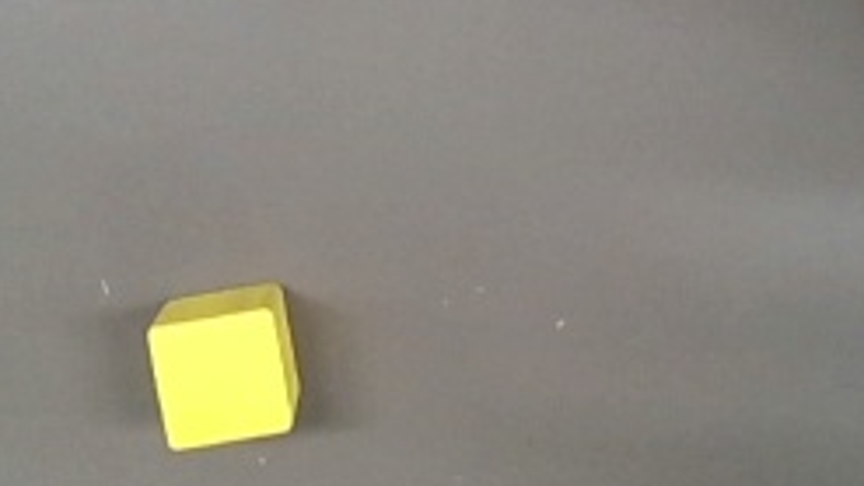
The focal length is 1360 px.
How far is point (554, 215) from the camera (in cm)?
56.1
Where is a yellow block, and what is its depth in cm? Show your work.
Position in the image: (222, 351)
Endpoints: (212, 296), (236, 437)
Span in pixels = √((236 - 212)² + (437 - 296)²) = 143 px
Actual span ≈ 5.4 cm
Distance = focal length × actual span / span in pixels = 1360 × 5.4 / 143 = 51.4 cm
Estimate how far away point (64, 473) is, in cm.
57.3
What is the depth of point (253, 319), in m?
0.516
